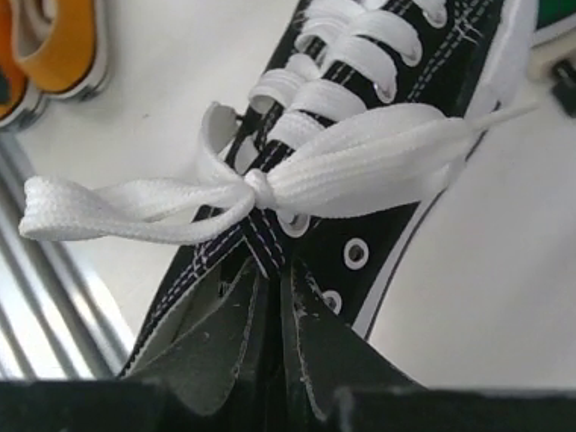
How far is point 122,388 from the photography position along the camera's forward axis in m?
0.04

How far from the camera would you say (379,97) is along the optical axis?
15.9 cm

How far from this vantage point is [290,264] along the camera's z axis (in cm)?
13.7

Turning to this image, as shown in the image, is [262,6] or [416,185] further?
[262,6]

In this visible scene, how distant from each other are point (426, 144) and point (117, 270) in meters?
0.36

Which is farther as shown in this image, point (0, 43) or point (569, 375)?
point (0, 43)

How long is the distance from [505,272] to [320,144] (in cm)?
27.1

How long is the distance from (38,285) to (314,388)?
17.73 inches

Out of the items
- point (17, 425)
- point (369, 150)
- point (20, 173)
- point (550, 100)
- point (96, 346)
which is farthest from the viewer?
point (20, 173)

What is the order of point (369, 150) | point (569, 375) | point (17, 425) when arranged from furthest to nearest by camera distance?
point (569, 375) → point (369, 150) → point (17, 425)

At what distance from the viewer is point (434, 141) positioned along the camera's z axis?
14.5 cm

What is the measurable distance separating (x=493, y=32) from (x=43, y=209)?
0.13 m

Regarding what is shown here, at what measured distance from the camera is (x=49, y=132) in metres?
0.51

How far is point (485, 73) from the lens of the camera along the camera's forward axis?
169 millimetres

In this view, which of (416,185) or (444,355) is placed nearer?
(416,185)

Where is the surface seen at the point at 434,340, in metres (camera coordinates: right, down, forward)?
(0.091, 0.077, 0.374)

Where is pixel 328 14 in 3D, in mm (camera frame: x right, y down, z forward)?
(13, -63, 183)

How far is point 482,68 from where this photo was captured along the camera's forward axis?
169 mm

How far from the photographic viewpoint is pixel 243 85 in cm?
46.7

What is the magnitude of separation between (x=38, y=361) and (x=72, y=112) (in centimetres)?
20.8

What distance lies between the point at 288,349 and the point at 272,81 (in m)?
0.10

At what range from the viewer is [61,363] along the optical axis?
1.475 ft

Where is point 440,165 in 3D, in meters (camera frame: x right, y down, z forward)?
(0.039, -0.013, 0.150)
